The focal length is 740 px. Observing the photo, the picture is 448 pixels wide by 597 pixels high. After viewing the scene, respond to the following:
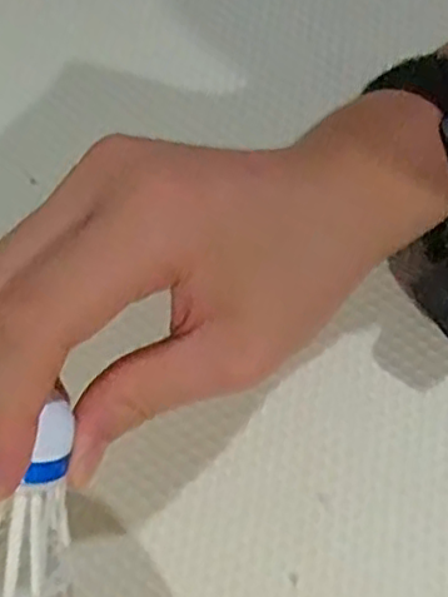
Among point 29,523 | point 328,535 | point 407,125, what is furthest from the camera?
point 328,535

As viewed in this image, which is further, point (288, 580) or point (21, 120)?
point (21, 120)

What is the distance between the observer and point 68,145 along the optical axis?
0.346 meters

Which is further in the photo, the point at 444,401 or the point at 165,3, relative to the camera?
the point at 165,3

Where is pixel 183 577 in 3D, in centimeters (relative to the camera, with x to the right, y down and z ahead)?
(-1.5, 10.3, 28.2)

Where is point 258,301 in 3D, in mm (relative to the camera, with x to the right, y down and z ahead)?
(10, 1, 219)

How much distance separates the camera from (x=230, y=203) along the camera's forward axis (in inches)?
8.10

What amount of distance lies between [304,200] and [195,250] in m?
0.047

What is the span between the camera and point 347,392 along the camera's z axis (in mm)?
303

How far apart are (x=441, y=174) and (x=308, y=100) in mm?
111

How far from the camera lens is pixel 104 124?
0.350 meters

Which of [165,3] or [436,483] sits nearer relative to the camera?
[436,483]

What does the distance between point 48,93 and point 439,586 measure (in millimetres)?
275

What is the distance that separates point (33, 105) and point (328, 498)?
8.82 inches

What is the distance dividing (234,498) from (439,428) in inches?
3.39

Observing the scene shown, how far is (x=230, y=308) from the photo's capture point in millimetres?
216

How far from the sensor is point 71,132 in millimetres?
349

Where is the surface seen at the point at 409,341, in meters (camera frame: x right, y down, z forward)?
(0.079, 0.018, 0.311)

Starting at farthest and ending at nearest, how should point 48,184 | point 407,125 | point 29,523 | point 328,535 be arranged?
point 48,184, point 328,535, point 407,125, point 29,523

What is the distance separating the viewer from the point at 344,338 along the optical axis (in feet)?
1.018

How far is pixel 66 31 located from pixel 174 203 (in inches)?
8.40

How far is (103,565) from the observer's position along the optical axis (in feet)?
0.934

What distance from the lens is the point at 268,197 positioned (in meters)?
0.218
